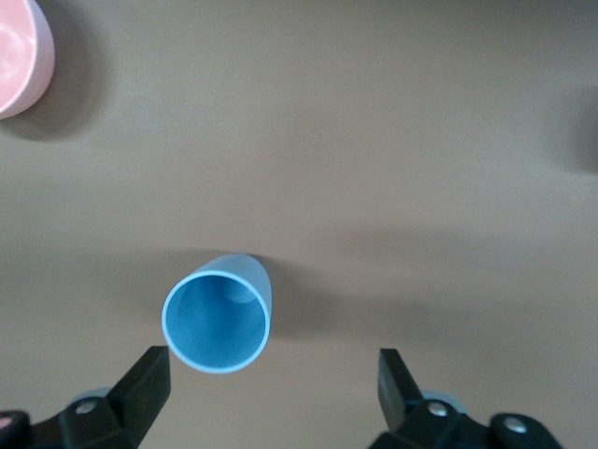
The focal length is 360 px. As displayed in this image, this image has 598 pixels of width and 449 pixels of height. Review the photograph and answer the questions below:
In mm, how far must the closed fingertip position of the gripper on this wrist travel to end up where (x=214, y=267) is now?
125

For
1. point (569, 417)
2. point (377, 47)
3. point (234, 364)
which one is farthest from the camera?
point (569, 417)

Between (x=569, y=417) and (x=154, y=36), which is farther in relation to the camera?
(x=569, y=417)

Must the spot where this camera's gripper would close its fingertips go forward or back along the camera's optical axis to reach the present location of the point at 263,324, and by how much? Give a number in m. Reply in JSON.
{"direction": "forward", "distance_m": 0.138}

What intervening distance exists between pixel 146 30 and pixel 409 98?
250 mm

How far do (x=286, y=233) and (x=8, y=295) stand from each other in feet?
0.974

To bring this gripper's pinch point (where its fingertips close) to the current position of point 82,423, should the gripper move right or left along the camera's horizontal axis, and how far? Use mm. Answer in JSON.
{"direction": "left", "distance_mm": 49}

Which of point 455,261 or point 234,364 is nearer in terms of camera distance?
point 234,364

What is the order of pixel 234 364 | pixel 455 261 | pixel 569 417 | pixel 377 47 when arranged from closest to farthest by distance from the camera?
1. pixel 234 364
2. pixel 377 47
3. pixel 455 261
4. pixel 569 417

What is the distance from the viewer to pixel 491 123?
0.338 m

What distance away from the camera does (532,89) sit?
0.333 m

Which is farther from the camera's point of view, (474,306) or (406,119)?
(474,306)

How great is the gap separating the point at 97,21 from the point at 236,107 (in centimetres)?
14.6

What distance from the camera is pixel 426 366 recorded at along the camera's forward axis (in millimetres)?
380

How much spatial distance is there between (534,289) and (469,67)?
9.01 inches

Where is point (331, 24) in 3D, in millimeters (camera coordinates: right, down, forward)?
(27, -182, 325)

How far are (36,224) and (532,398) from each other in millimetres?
548

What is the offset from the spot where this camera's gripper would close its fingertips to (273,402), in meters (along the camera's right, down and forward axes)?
(-0.020, 0.131, 0.226)

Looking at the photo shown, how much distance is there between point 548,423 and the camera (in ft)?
1.280

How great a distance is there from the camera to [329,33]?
0.326m

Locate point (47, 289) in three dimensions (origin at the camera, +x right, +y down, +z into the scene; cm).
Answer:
(-26.3, 6.6, 37.1)

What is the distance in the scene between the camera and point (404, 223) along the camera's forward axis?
355mm

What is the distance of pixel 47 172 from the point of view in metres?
0.350

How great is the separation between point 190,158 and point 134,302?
16.0 centimetres

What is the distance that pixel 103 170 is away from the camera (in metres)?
0.349

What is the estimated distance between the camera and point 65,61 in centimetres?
33.2

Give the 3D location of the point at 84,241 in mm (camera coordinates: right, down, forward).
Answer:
(-219, 16, 362)
